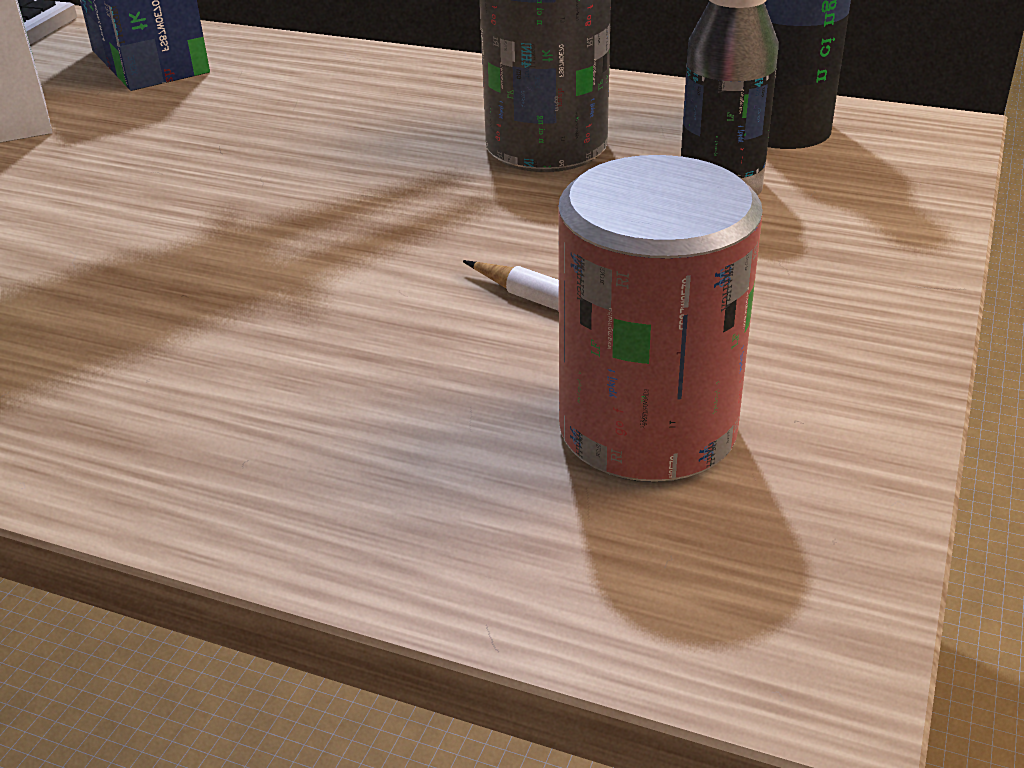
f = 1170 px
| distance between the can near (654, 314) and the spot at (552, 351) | 131 mm |
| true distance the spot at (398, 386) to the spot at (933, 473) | 228 mm |
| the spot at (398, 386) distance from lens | 521 mm |
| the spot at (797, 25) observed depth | 658 mm |
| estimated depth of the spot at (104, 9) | 786 mm |
